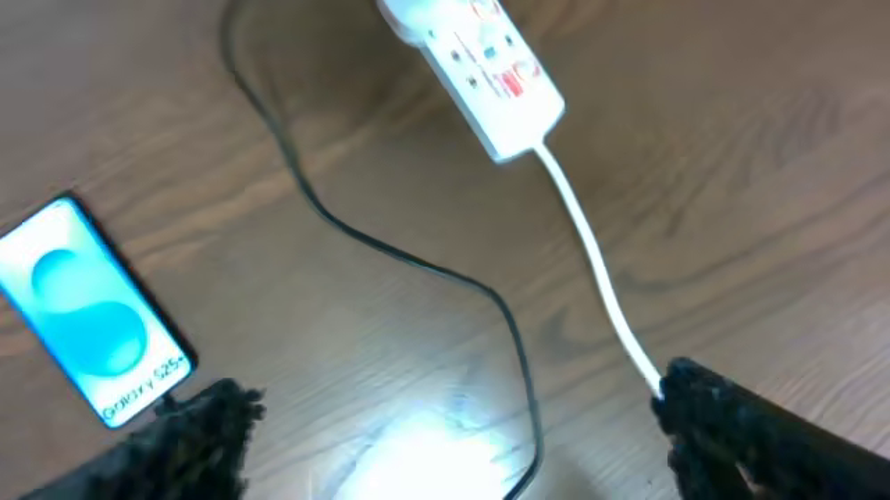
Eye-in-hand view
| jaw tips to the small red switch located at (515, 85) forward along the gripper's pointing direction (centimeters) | 27.1 |
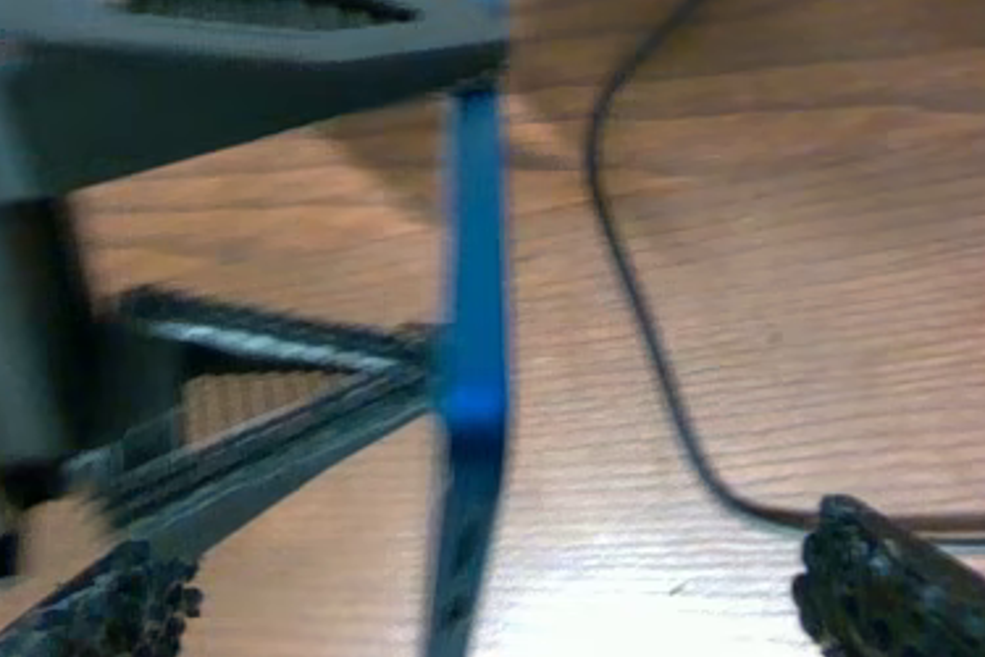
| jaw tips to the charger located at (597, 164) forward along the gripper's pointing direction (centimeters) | 21.1 |
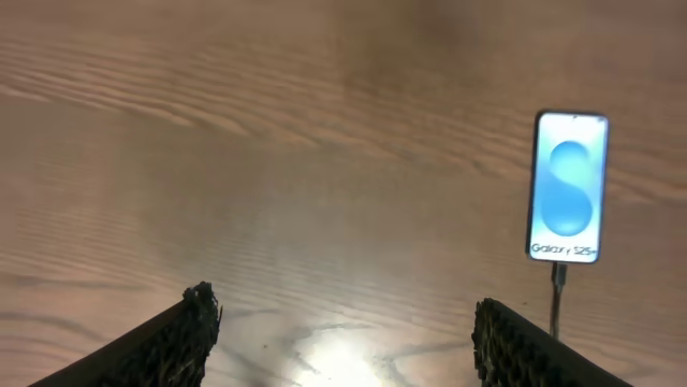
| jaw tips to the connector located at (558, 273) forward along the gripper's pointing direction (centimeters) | 22.8 |
